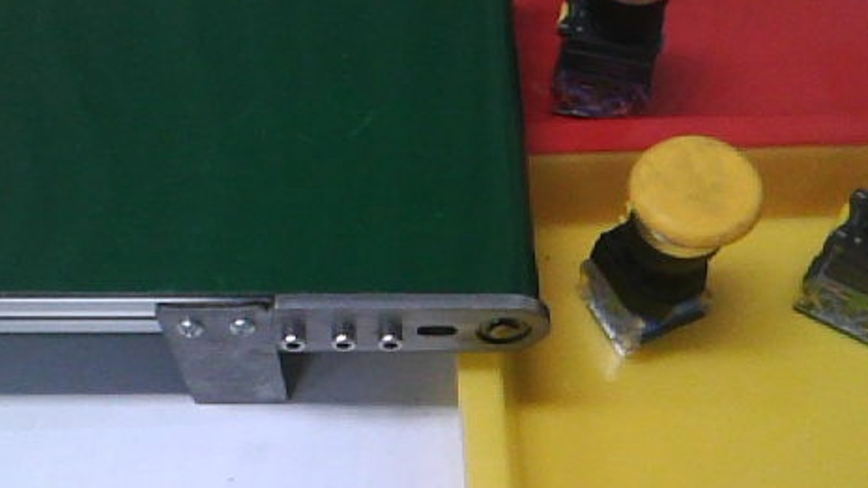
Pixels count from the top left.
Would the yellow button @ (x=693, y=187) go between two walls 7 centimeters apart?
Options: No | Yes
Yes
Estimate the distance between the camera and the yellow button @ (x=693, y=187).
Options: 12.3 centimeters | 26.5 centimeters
26.5 centimeters
